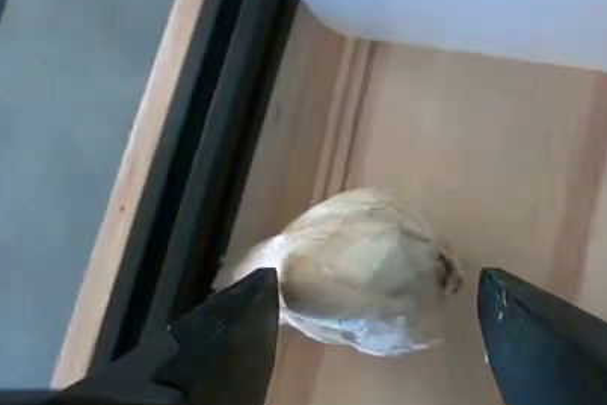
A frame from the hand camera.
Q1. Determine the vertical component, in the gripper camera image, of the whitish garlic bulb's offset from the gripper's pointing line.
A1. Up 6 mm.

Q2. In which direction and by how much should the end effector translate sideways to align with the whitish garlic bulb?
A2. Left 6 mm.

